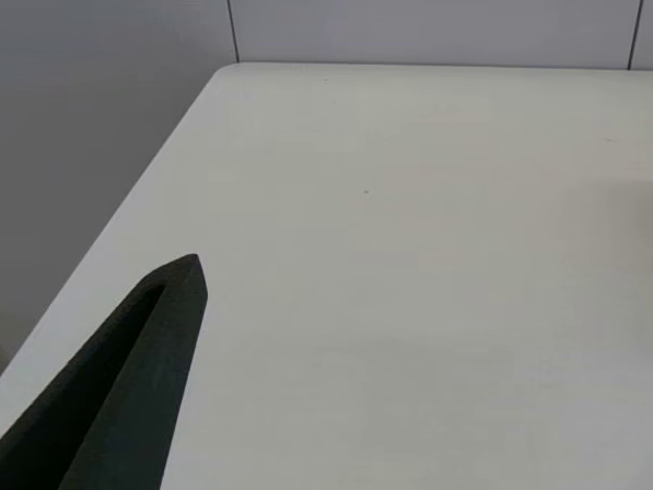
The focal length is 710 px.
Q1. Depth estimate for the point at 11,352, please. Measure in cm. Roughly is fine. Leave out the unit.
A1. 110

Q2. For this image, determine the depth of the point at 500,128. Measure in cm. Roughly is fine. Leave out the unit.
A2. 61

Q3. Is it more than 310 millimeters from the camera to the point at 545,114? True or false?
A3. True

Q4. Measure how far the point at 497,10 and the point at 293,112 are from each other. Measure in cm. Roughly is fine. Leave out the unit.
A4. 22

